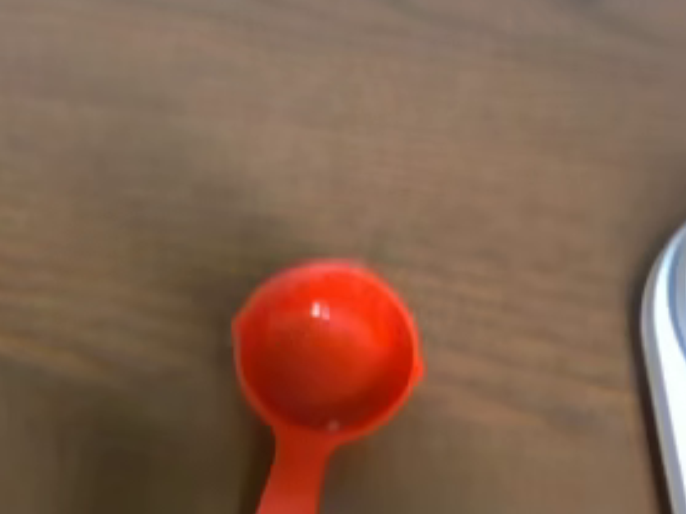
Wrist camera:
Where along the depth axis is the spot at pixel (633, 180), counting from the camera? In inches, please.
15.5 in
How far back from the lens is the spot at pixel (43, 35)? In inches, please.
15.2 in
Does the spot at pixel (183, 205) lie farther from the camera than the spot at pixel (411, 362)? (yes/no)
yes
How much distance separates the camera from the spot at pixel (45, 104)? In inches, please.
14.3 in
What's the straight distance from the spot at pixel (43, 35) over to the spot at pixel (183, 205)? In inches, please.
5.0 in
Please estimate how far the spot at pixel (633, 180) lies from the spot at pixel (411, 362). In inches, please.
6.6 in
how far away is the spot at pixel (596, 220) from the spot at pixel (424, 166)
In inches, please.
3.1 in
